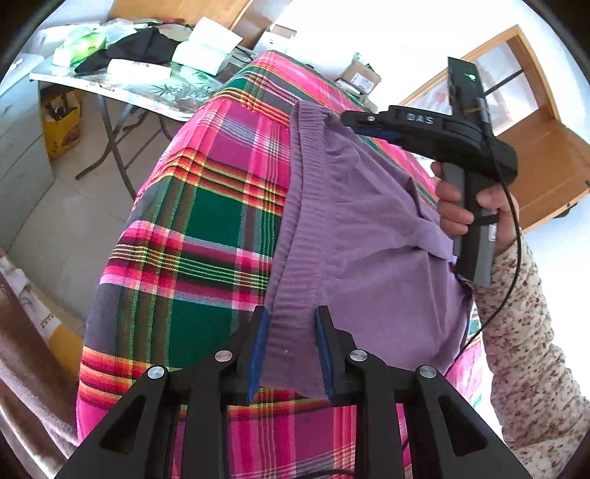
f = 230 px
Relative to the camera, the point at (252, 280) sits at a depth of 0.144 m.
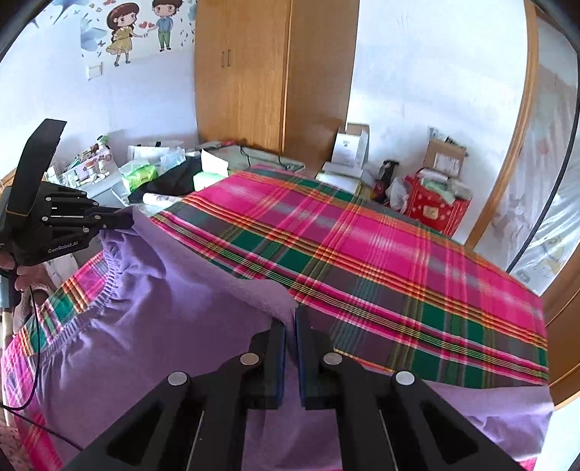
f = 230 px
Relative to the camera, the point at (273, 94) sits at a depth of 0.894 m.
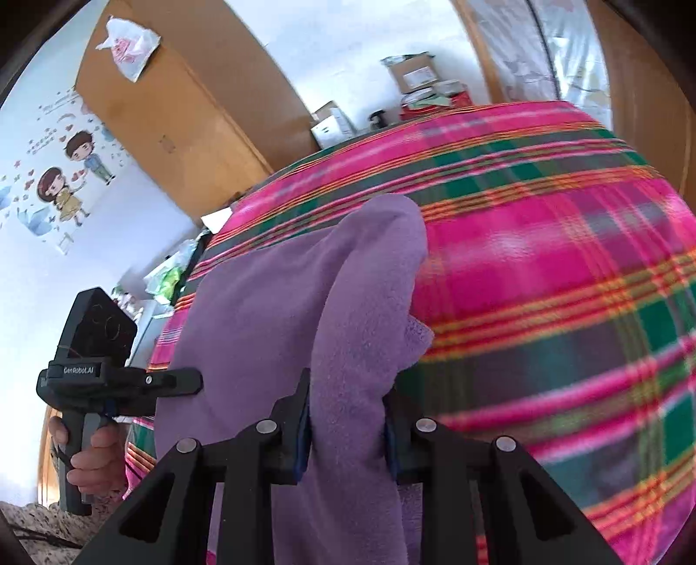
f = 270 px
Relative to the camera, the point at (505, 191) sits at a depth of 0.206 m.
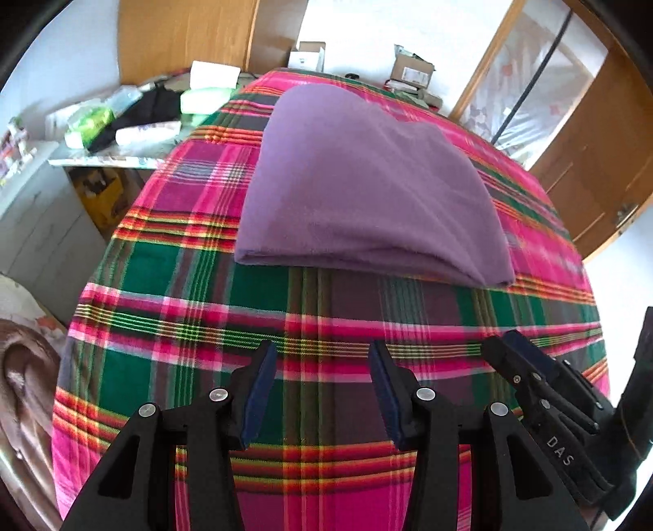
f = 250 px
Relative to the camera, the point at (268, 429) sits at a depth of 0.125 m.
